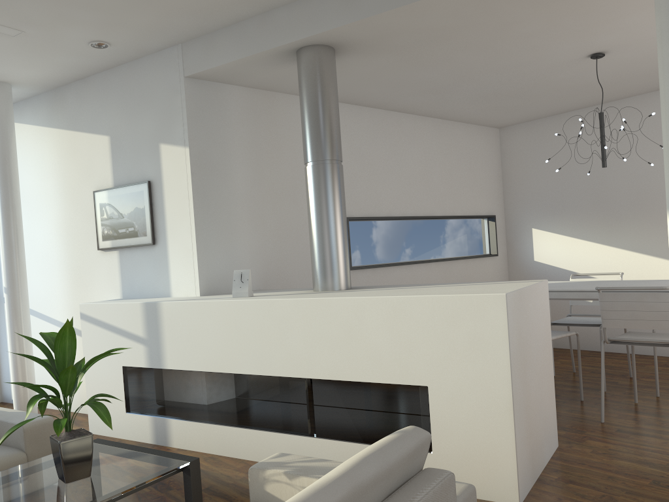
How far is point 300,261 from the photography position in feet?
13.5

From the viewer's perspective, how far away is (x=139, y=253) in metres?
3.87

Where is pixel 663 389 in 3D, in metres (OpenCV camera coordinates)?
(2.17, 0.82, 3.82)

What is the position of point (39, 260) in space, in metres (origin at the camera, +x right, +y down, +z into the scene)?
(-2.28, -0.04, 4.49)

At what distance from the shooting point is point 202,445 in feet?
10.5

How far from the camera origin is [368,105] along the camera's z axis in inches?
180

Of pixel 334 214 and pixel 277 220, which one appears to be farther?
pixel 277 220

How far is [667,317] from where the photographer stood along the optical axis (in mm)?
3006

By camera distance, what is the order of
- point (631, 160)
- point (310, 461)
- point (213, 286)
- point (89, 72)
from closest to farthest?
point (310, 461) → point (213, 286) → point (89, 72) → point (631, 160)

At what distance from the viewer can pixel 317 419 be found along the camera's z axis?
110 inches

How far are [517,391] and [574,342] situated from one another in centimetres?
345

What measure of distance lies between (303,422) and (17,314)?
2.42 meters

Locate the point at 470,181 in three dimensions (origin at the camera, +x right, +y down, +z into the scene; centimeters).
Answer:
(130, -81, 552)

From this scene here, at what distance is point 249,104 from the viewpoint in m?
3.88

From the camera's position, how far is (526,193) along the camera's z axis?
5683mm

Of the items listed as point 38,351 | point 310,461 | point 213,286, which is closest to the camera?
point 310,461

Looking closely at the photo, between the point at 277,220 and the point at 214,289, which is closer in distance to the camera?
the point at 214,289

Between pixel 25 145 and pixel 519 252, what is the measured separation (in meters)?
4.51

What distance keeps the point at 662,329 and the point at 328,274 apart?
1778 mm

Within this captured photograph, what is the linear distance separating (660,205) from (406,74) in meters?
2.53

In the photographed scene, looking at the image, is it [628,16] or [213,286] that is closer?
[628,16]

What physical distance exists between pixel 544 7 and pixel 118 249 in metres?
2.99

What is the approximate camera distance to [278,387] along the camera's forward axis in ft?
9.61
